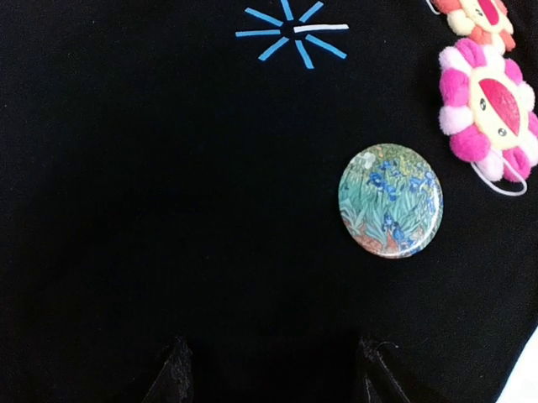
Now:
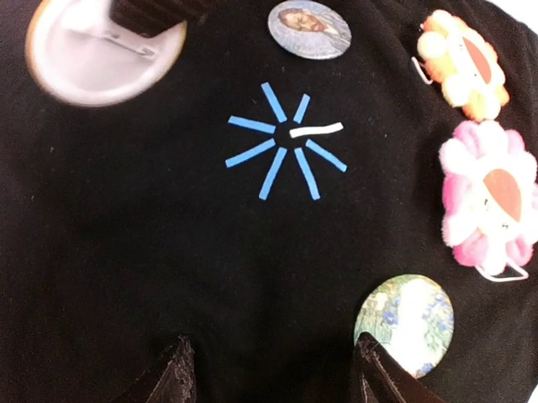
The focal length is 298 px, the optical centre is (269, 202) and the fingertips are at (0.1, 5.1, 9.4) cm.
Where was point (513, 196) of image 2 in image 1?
[509, 108]
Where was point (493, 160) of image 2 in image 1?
[490, 72]
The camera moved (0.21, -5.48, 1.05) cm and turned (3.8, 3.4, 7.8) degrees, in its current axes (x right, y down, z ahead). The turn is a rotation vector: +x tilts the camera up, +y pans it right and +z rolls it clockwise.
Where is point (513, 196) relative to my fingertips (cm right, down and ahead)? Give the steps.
Same point in image 1: (509, 108)
Lens distortion: too large to triangulate
Depth by eye ≈ 9.9 cm
Right of the camera ≈ 10.6 cm
Down from the camera ≈ -0.2 cm
Offset = (right, down, depth) − fingertips = (10.6, -0.2, 9.9) − (0.1, 5.1, 9.4) = (10.5, -5.3, 0.5) cm
Between the fingers? no
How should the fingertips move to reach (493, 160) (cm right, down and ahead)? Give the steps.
Same point in image 1: (490, 72)
Lens distortion: too large to triangulate
Depth by eye ≈ 10.3 cm
Right of the camera ≈ 9.8 cm
Down from the camera ≈ -1.8 cm
Offset = (right, down, depth) − fingertips = (9.8, -1.8, 10.3) − (0.1, 5.1, 9.4) = (9.7, -6.9, 0.9) cm
Between the fingers? no
